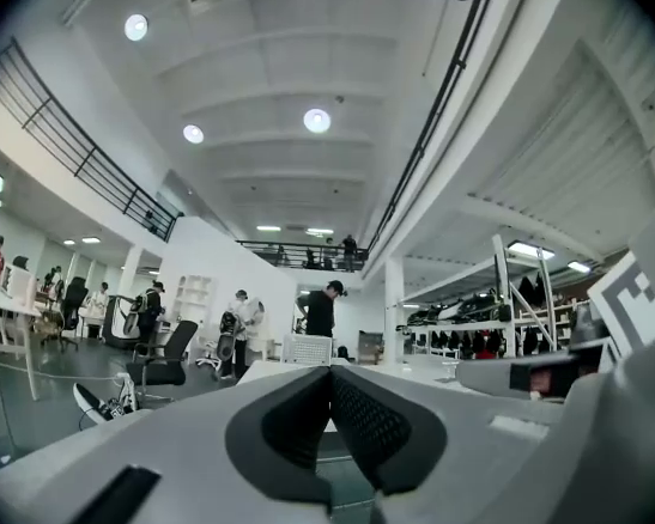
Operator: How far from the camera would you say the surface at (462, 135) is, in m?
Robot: About 1.123 meters from the camera.
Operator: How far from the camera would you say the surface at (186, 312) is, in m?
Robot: About 3.404 meters from the camera.
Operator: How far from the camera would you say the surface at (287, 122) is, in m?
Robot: About 4.337 meters from the camera.
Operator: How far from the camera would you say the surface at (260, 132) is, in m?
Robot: About 4.566 meters from the camera.
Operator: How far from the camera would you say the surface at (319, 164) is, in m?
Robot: About 5.606 meters from the camera.
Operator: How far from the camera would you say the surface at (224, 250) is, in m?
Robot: About 4.133 meters from the camera.
